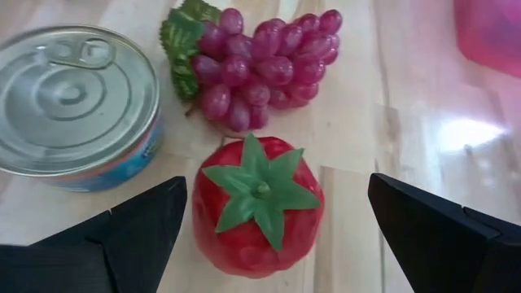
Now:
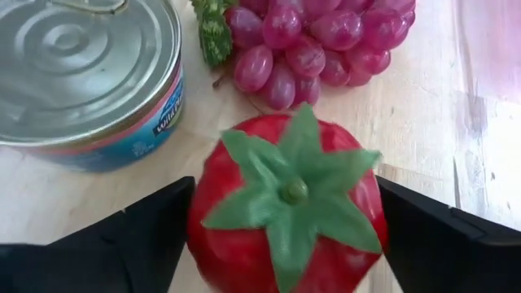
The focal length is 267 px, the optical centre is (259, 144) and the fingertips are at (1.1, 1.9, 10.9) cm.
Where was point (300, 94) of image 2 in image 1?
[254, 118]
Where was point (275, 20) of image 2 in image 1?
[229, 67]
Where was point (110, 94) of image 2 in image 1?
[108, 132]
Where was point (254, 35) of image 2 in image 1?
[215, 77]
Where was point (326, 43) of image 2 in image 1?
[268, 80]
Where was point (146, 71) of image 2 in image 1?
[134, 112]
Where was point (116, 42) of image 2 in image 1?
[109, 91]
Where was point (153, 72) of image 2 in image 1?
[140, 113]
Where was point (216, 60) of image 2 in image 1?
[187, 95]
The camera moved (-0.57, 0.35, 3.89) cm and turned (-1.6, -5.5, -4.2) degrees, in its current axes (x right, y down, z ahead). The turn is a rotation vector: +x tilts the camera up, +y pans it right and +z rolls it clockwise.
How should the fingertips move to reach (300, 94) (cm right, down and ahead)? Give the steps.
In image 1: (254, 118)
Lens distortion: small
Without the rotation = (254, 118) rotated by (1.6, 5.5, 4.2) degrees = (282, 111)
Parallax in x = 282 − 300 = -18 px
Pixels from centre = 282 − 259 = 23 px
Depth = (focal length × move right − pixels from centre × move ahead) ÷ parallax = (267 × (-0.57) − 23 × 3.89) ÷ (-18) = (-152.19 − 89.47) ÷ (-18) = -241.66 ÷ (-18) = 13.4 cm
Right of the camera = (x − centre x) × depth ÷ focal length = (300 − 259) × 13.4 ÷ 267 = 2.1 cm
Down from the camera = (y − centre y) × depth ÷ focal length = (94 − 144) × 13.4 ÷ 267 = -2.5 cm
Offset = (right, down, depth) − fingertips = (2.1, -2.5, 13.4) − (1.1, 1.9, 10.9) = (1.0, -4.4, 2.5) cm
Between the fingers? no
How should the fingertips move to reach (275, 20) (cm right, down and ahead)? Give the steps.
In image 1: (229, 67)
Lens distortion: small
Without the rotation = (229, 67) rotated by (1.6, 5.5, 4.2) degrees = (261, 58)
Parallax in y = 58 − 20 = 38 px
Pixels from centre = 58 − 144 = -86 px
Depth = (focal length × move down − pixels from centre × move ahead) ÷ parallax = (267 × 0.35 − (-86) × 3.89) ÷ 38 = (93.45 − (-334.54)) ÷ 38 = 427.99 ÷ 38 = 11.3 cm
Right of the camera = (x − centre x) × depth ÷ focal length = (275 − 259) × 11.3 ÷ 267 = 0.7 cm
Down from the camera = (y − centre y) × depth ÷ focal length = (20 − 144) × 11.3 ÷ 267 = -5.2 cm
Offset = (right, down, depth) − fingertips = (0.7, -5.2, 11.3) − (1.1, 1.9, 10.9) = (-0.4, -7.1, 0.4) cm
Between the fingers? no
